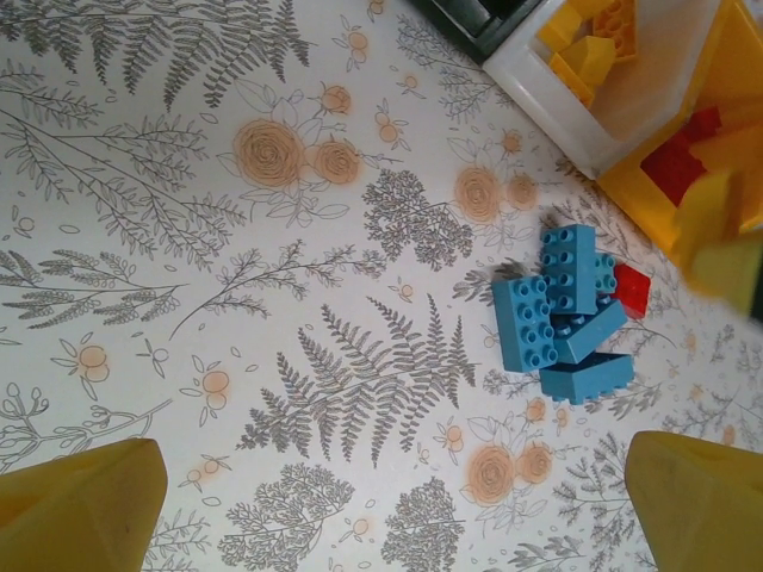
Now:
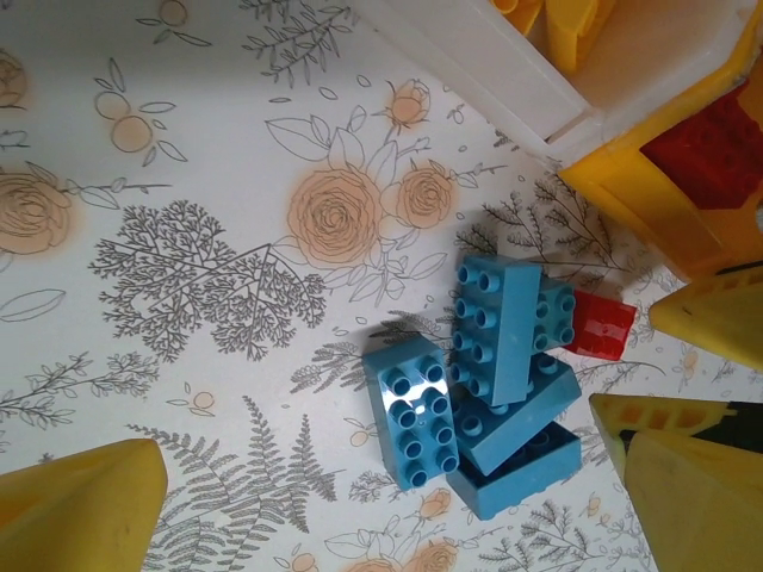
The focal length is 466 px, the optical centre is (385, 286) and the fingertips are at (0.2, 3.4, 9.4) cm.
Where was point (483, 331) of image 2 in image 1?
[565, 266]
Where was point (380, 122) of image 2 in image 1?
[499, 148]
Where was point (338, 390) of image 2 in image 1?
[478, 303]
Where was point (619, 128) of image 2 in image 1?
[628, 149]
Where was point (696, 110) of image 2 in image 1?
[666, 139]
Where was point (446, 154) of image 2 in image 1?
[531, 171]
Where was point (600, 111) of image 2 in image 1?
[617, 141]
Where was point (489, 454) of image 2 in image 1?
[577, 347]
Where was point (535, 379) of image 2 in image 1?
[598, 305]
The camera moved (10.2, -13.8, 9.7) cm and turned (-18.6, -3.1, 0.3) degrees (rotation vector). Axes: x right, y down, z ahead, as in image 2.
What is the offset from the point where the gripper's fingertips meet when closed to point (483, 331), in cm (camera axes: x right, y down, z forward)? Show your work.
Match in image 1: (565, 266)
Lens distortion: small
With the camera's turn undone = (565, 266) rotated by (18.6, 3.1, -0.3) degrees = (609, 103)
Disparity in y = 103 - 331 = -228 px
Pixels from centre = 103 - 286 = -183 px
Depth = (focal length * move down - pixels from centre * move ahead) / disparity = (466 * (-13.8) - (-183) * 9.7) / (-228) = (-6430.8 - (-1775.1)) / (-228) = -4655.7 / (-228) = 20.4 cm
Right of the camera = (x - centre x) * depth / focal length = (483 - 385) * 20.4 / 466 = 4.3 cm
Down from the camera = (y - centre y) * depth / focal length = (331 - 286) * 20.4 / 466 = 2.0 cm
From the fingertips = (right, down, depth) - fingertips = (4.3, 2.0, 20.4) - (0.2, 3.4, 9.4) = (4.1, -1.4, 11.0) cm
Between the fingers? no
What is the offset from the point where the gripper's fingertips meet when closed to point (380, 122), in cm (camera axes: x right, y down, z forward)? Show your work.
Match in image 1: (499, 148)
Lens distortion: small
With the camera's turn undone = (499, 148) rotated by (18.6, 3.1, -0.3) degrees = (547, -47)
Disparity in y = -47 - 122 = -169 px
Pixels from centre = -47 - 286 = -333 px
Depth = (focal length * move down - pixels from centre * move ahead) / disparity = (466 * (-13.8) - (-333) * 9.7) / (-169) = (-6430.8 - (-3230.1)) / (-169) = -3200.7 / (-169) = 18.9 cm
Right of the camera = (x - centre x) * depth / focal length = (380 - 385) * 18.9 / 466 = -0.2 cm
Down from the camera = (y - centre y) * depth / focal length = (122 - 286) * 18.9 / 466 = -6.7 cm
From the fingertips = (right, down, depth) - fingertips = (-0.2, -6.7, 18.9) - (0.2, 3.4, 9.4) = (-0.4, -10.1, 9.5) cm
Between the fingers? no
